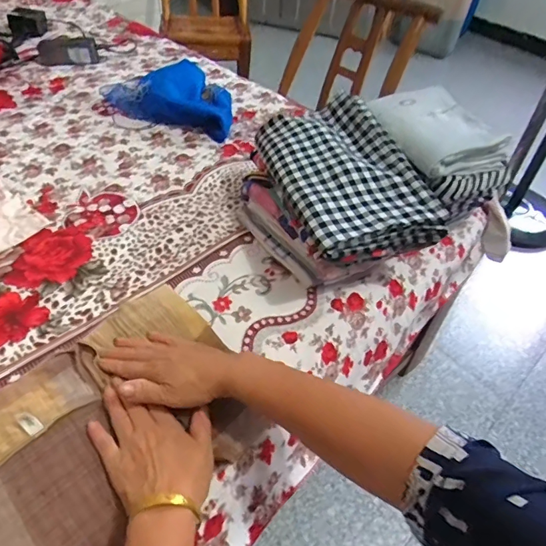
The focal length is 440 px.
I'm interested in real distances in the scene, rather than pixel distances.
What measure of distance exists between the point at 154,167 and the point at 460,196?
49.2 cm

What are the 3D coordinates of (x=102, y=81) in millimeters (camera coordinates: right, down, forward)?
(-371, -416, 958)

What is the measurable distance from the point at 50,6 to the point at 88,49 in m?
0.367

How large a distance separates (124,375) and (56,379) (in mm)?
72

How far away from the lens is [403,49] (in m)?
1.058

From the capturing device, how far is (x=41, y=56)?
99.4 centimetres

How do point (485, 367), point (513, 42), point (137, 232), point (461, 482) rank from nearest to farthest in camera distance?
point (461, 482), point (137, 232), point (485, 367), point (513, 42)

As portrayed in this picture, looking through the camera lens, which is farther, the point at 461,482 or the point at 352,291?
the point at 352,291

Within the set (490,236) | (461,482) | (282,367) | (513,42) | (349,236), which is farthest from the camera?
(513,42)

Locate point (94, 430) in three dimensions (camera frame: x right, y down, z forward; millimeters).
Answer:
(-171, 151, 424)

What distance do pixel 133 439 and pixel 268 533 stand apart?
0.535 metres

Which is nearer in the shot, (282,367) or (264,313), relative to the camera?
(282,367)

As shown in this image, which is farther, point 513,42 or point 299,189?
point 513,42

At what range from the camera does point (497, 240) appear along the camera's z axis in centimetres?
74.0

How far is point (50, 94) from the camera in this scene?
0.918 m

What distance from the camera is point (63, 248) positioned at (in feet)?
2.009

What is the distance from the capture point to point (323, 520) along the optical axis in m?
0.852

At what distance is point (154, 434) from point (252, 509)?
14.3cm

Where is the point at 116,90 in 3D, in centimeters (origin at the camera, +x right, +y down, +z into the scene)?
(-31.9, -37.2, 90.2)

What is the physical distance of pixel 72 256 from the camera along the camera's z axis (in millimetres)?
603

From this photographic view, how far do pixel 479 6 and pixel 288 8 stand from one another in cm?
90.4

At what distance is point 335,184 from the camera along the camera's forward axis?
54.8 cm

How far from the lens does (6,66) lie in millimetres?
960
